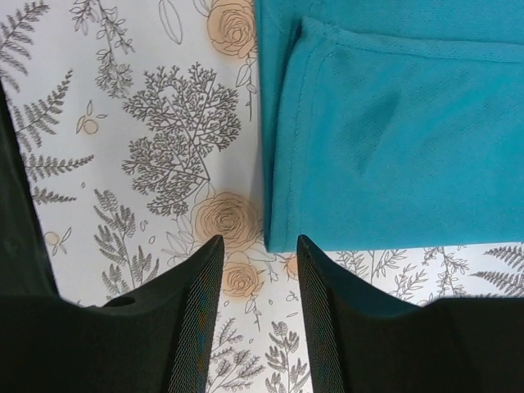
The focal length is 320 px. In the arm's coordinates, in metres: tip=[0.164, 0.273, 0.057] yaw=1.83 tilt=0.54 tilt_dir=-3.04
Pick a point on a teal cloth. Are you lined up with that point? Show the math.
Teal cloth: pixel (394, 97)
Spot straight below the gripper: (253, 207)
Offset right in the picture ≈ 0.076 m
Offset up in the picture ≈ 0.063 m
Picture right, in the arm's axes = (cos(yaw), sin(yaw)) = (cos(1.83), sin(1.83)) = (-0.256, 0.967)
Picture up, in the arm's axes = (-sin(yaw), cos(yaw)) = (-0.967, -0.256)
Move = offset right × picture right + offset up × picture up = 0.076 × (-0.256, 0.967) + 0.063 × (-0.967, -0.256) = (-0.080, 0.057) m
New position = tip + move = (0.164, 0.273) + (-0.080, 0.057) = (0.084, 0.330) m
Distance to move = √((-0.080)² + 0.057²) = 0.098 m
Lined up (within 0.02 m)? 0.098 ≥ 0.02, so no
